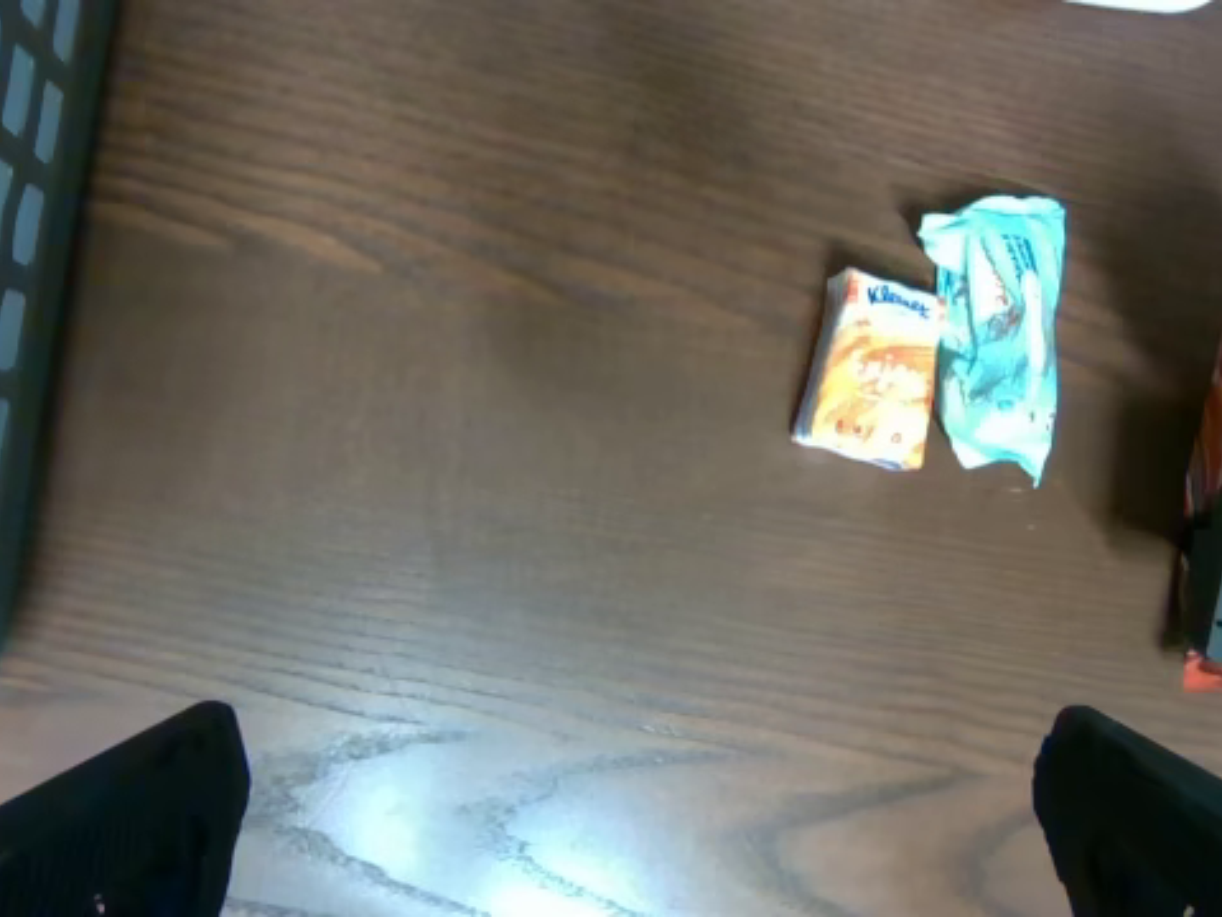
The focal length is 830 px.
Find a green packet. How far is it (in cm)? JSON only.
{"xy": [994, 243], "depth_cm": 33.6}
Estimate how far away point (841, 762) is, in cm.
35.6
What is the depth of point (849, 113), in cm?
37.3
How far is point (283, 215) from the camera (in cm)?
33.6
